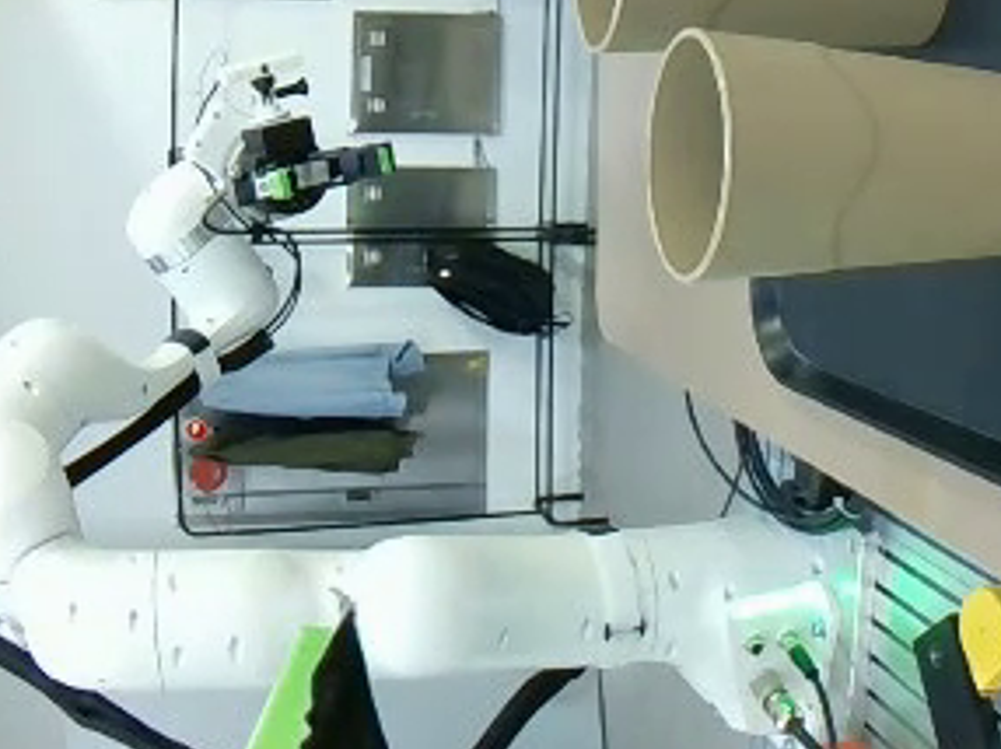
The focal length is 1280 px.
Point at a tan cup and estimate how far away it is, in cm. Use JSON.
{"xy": [803, 155], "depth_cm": 39.8}
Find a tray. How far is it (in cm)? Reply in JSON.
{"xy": [974, 362], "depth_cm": 54.8}
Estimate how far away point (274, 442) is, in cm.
372.7
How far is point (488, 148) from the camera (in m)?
4.163
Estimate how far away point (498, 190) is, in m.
4.187
